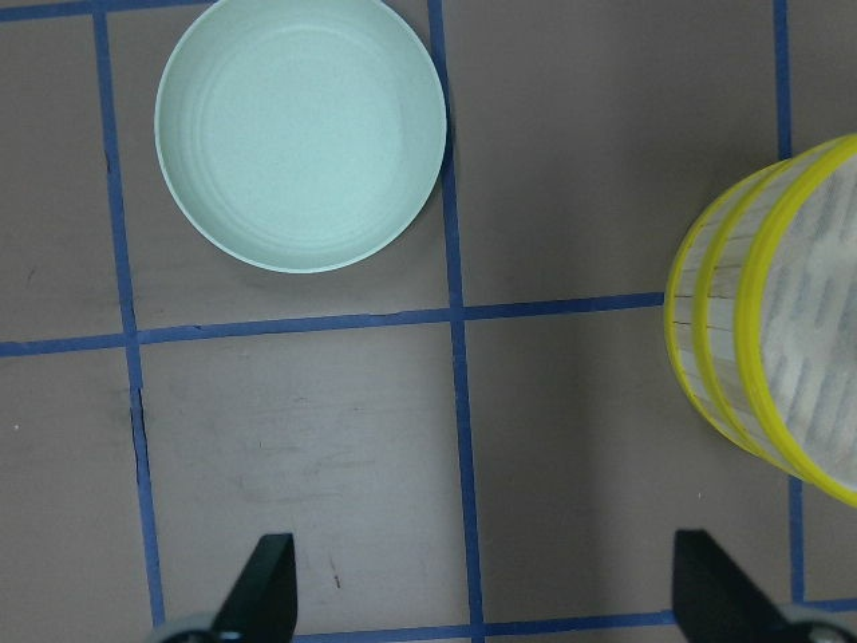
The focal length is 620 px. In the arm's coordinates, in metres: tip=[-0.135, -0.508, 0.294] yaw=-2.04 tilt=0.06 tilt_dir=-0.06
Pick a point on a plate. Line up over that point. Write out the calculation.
Plate: pixel (301, 113)
Where the gripper would land: (459, 381)
Offset right in the picture ≈ -0.112 m
Offset up in the picture ≈ 0.196 m
Picture right, in the arm's axes = (cos(yaw), sin(yaw)) = (cos(-2.04), sin(-2.04)) = (-0.452, -0.892)
Picture up, in the arm's axes = (-sin(yaw), cos(yaw)) = (0.892, -0.452)
Move = offset right · picture right + offset up · picture up = -0.112 · (-0.452, -0.892) + 0.196 · (0.892, -0.452) = (0.225, 0.011) m
Target = tip + move = (-0.135, -0.508) + (0.225, 0.011) = (0.090, -0.497) m
Length of the move = √(0.225² + 0.011²) = 0.225 m
Lined up to begin with (within 0.02 m)? 0.225 ≥ 0.02, so no
